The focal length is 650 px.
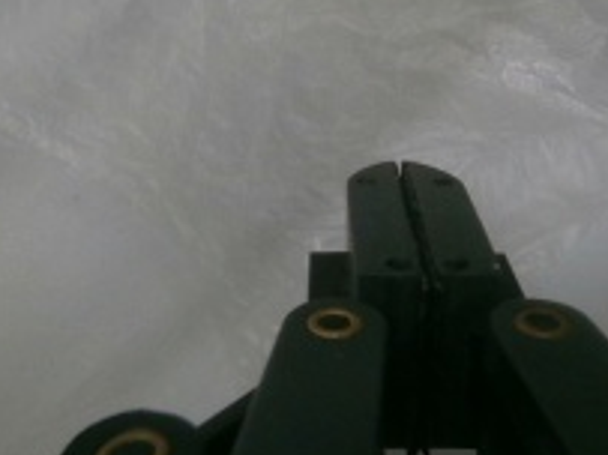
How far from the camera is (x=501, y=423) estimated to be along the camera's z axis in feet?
0.240

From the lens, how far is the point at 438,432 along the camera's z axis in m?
0.081

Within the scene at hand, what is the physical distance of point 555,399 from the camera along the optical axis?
6.1cm

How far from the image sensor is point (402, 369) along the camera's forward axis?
3.16 inches

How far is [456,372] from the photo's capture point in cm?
7.9
